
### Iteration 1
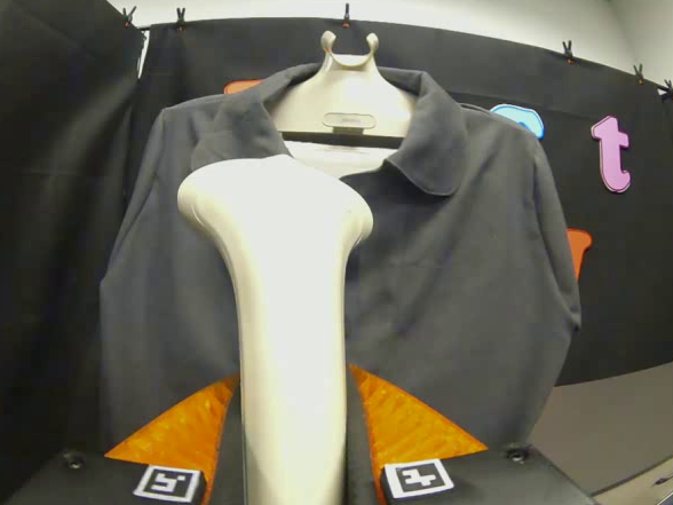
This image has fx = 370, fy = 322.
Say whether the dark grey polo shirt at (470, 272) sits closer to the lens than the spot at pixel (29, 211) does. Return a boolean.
true
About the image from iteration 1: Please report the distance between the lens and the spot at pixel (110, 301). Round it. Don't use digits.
twenty-eight centimetres

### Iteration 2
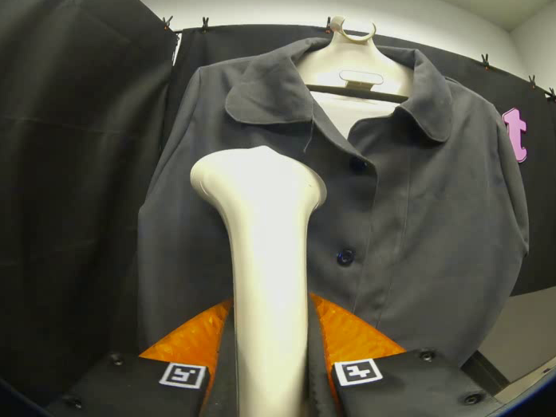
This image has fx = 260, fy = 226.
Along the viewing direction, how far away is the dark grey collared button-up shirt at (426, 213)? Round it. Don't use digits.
twenty-three centimetres
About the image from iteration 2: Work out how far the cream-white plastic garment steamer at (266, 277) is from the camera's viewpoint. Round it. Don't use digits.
twelve centimetres
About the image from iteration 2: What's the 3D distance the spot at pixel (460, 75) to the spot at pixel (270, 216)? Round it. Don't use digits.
one hundred thirty-four centimetres
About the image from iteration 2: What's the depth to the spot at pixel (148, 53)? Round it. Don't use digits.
eighty centimetres
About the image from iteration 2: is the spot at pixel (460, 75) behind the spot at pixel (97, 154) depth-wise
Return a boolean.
true
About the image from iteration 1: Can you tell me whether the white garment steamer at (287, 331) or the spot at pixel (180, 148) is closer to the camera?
the white garment steamer at (287, 331)
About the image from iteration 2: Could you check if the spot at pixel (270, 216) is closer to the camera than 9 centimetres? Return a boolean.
false
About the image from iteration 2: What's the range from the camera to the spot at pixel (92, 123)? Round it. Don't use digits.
sixty centimetres
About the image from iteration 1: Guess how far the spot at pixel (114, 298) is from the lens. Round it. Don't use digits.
twenty-eight centimetres
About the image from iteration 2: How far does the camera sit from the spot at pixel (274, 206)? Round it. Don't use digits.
thirteen centimetres
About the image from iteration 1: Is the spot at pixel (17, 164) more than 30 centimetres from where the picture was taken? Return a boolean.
true
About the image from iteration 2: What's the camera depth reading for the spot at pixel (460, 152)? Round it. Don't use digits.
twenty-three centimetres
